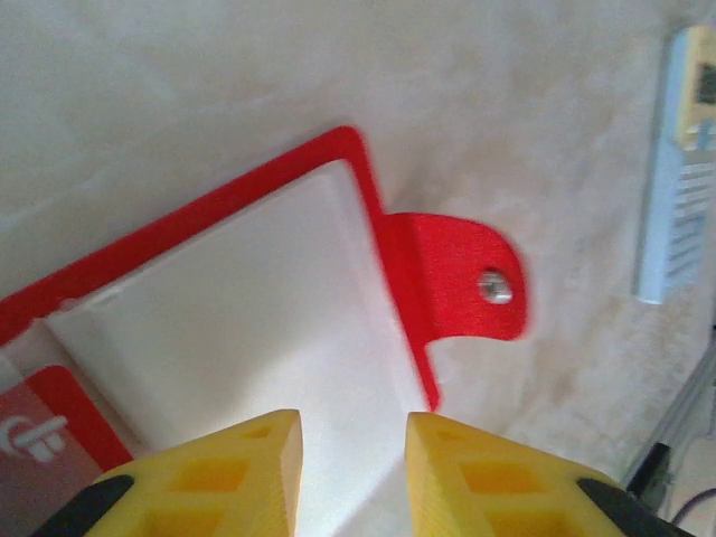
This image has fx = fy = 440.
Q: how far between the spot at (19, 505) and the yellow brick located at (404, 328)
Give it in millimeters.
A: I can't spot any yellow brick.
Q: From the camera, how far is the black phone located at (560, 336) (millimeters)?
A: I don't see any black phone in this image.
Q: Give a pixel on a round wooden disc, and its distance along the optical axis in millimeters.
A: I don't see the round wooden disc anywhere in the frame.
